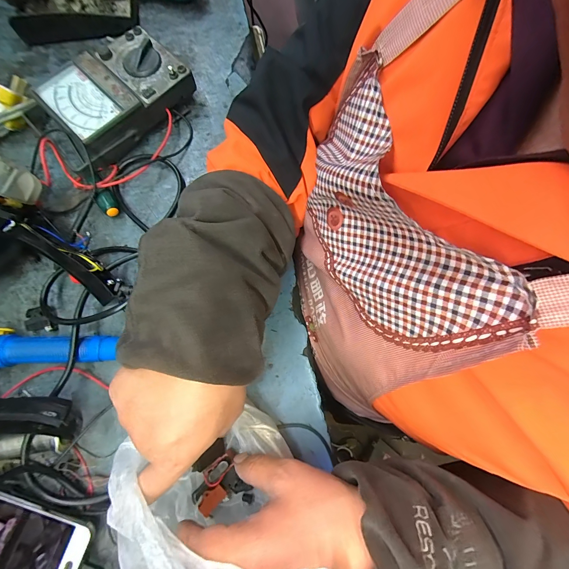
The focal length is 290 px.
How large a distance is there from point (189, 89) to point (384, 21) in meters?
0.288

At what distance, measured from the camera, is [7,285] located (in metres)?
0.340

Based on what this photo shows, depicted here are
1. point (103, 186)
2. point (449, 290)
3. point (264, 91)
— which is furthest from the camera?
point (103, 186)

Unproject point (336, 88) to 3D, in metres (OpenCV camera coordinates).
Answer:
(0.043, -0.161, 0.235)

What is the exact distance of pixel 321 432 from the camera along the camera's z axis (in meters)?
0.310

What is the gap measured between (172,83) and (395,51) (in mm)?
296

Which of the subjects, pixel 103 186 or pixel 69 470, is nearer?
pixel 69 470

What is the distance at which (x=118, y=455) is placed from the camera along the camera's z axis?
0.244 m

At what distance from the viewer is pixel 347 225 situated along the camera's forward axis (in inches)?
8.21

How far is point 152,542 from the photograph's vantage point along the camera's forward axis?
190 mm

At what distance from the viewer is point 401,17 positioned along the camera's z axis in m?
0.172

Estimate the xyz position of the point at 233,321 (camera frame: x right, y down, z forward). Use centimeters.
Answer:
(-3.5, 2.6, 19.7)

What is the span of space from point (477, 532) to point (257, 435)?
0.590ft

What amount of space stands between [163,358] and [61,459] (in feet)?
0.746

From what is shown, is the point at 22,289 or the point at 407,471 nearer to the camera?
the point at 407,471

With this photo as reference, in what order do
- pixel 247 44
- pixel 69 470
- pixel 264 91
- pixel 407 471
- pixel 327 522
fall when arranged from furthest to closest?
pixel 247 44 > pixel 69 470 > pixel 264 91 > pixel 407 471 > pixel 327 522

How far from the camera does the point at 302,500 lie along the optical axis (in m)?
0.202

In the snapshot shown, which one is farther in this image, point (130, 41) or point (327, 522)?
point (130, 41)

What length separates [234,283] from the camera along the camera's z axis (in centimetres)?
19.9

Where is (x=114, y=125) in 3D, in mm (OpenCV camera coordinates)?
(-200, -187, 337)

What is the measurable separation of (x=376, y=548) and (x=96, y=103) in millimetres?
504

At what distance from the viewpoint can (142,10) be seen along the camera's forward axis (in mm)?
443

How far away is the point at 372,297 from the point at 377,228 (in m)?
0.047
